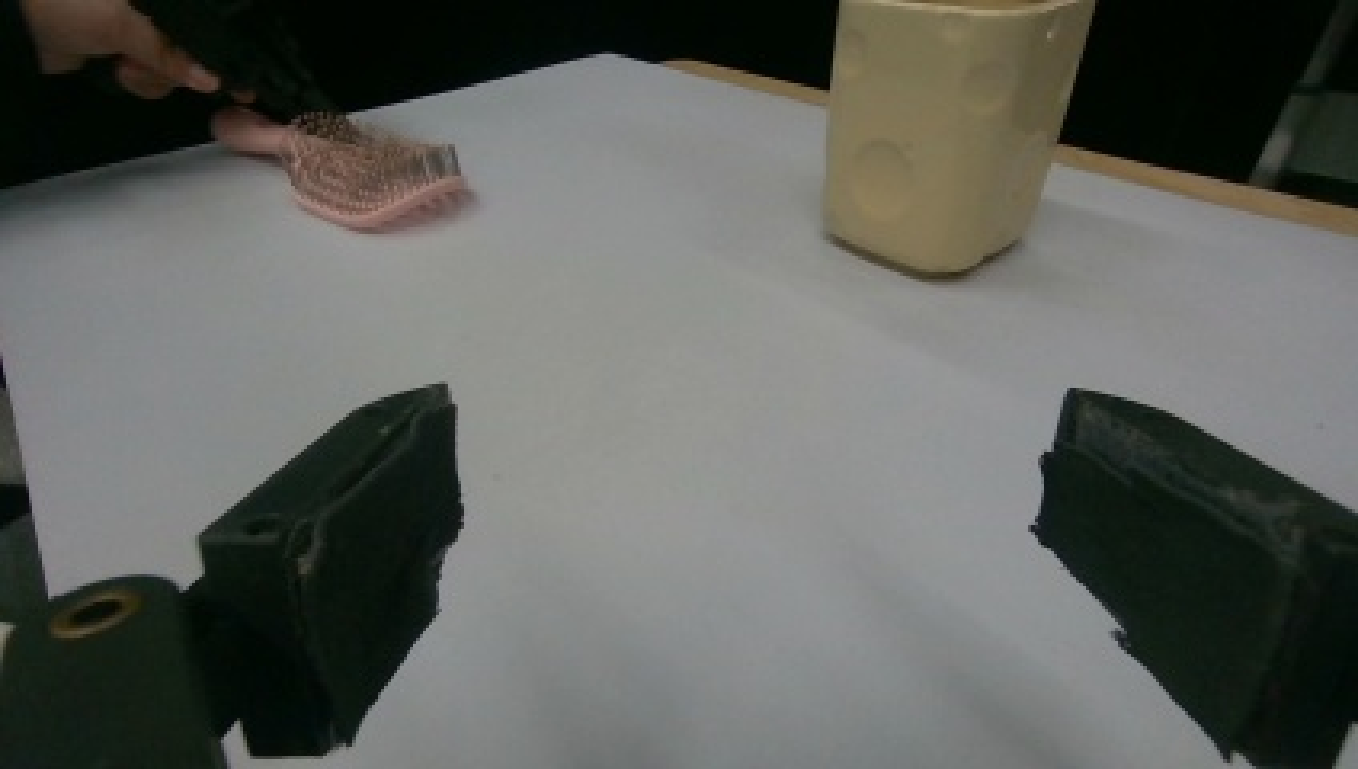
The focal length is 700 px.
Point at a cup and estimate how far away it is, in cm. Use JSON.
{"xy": [956, 68], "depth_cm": 25.7}
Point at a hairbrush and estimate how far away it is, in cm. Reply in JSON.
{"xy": [369, 177], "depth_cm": 37.7}
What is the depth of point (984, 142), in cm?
26.9
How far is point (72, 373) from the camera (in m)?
0.282
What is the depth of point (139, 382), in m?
0.274
